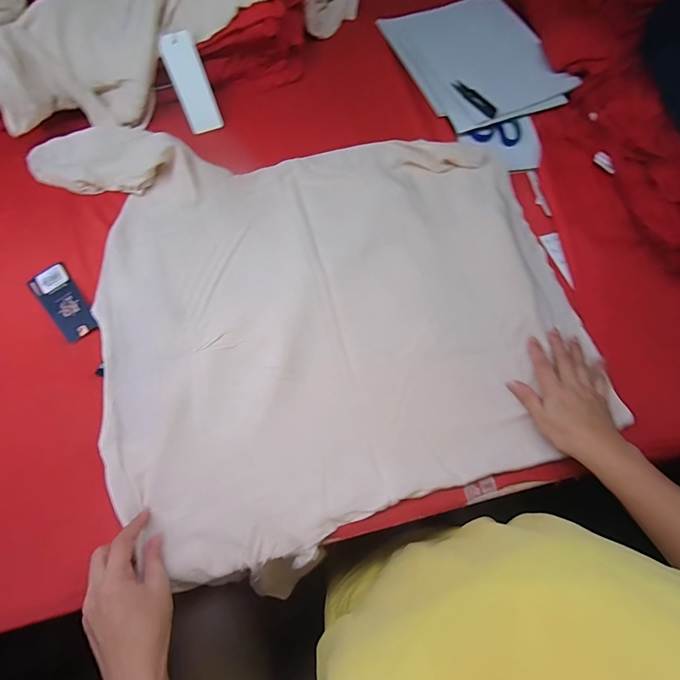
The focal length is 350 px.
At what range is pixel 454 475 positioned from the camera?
1.357 ft

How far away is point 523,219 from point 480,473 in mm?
369

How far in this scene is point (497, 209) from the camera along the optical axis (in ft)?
1.698

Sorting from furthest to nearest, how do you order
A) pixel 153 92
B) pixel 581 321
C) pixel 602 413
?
pixel 153 92 → pixel 581 321 → pixel 602 413

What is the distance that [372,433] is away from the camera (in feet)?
1.415

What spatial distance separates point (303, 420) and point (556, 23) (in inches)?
30.83

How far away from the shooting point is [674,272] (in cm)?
49.1

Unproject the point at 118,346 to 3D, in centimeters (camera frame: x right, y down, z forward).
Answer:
(-27.8, 0.8, 44.4)

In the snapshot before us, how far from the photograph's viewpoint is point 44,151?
1.718 ft

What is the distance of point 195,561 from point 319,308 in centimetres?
32.1

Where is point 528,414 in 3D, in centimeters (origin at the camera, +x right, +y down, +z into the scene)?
(23.1, 9.1, 43.1)

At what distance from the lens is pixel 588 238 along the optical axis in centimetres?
50.6

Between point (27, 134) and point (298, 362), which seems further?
point (27, 134)

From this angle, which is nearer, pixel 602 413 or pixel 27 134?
pixel 602 413

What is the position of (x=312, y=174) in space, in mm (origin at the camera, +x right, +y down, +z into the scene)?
(-41, -251, 536)

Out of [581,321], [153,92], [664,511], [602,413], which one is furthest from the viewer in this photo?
[153,92]

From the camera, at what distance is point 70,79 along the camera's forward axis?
0.506 m

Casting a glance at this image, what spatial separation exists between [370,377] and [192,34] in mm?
543

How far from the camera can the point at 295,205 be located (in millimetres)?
523

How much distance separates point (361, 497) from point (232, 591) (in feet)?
1.089

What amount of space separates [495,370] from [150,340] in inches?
17.52

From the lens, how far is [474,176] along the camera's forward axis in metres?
0.530

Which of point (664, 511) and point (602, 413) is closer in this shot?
point (664, 511)
